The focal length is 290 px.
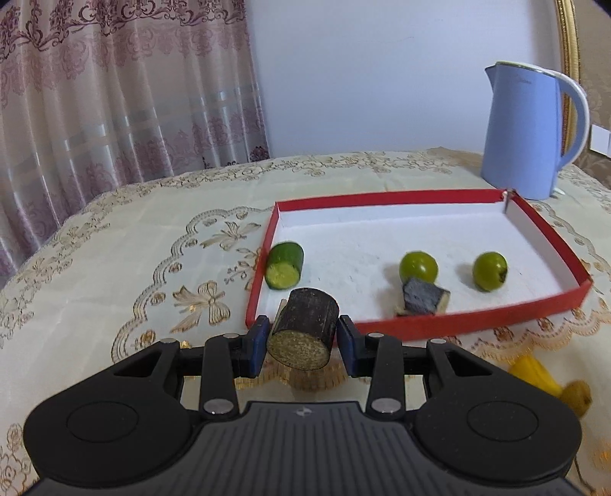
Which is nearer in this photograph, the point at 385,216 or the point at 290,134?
the point at 385,216

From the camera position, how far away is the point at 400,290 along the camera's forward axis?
23.9 centimetres

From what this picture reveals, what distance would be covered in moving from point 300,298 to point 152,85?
3.132 ft

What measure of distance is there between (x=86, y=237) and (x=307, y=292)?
0.48m

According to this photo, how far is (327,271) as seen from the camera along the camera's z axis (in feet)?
0.89

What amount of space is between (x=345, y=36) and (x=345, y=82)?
8.26 inches

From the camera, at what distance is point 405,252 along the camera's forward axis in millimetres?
282

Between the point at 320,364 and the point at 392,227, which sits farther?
the point at 392,227

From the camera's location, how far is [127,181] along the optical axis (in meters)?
0.77

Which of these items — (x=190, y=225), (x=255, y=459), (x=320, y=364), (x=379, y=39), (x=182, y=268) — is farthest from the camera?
(x=379, y=39)

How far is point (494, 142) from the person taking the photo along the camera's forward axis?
0.38 metres

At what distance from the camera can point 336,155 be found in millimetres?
566

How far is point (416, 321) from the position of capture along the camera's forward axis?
17.6cm

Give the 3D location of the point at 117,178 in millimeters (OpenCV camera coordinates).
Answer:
(-576, -233, 727)

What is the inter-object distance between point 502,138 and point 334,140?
0.89 m

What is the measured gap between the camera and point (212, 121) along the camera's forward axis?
41.41 inches

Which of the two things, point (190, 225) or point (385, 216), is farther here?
point (190, 225)

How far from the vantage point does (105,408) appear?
0.05 metres

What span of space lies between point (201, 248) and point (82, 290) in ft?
0.58

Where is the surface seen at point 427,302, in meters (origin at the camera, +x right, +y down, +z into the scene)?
(0.086, 0.034, 0.183)

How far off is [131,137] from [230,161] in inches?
19.09

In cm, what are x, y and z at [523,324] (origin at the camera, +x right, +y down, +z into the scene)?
(18.9, 6.1, 18.6)

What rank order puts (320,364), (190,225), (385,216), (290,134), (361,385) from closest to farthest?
1. (320,364)
2. (361,385)
3. (385,216)
4. (190,225)
5. (290,134)
